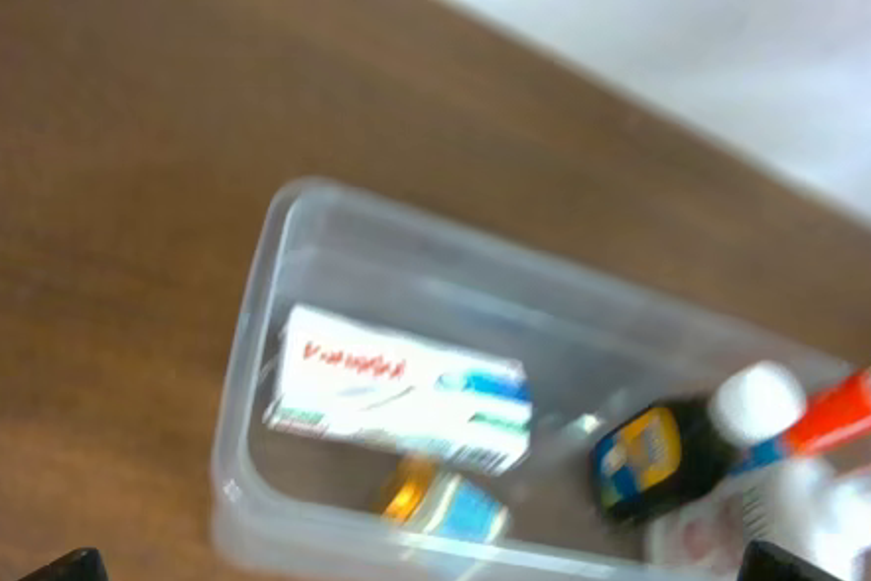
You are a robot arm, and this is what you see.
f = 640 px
- Planning a pinch grasp on the small bottle at (670, 451): how wide is it? Report lengths in centimeters.
- 4.1 centimeters
- Along the viewing direction, how far away is the container at (617, 349)? Report lengths in centimeters.
- 32.7 centimeters
- Please, the length of the small bottle at (670, 451)? Report lengths in centimeters.
- 11.2 centimeters
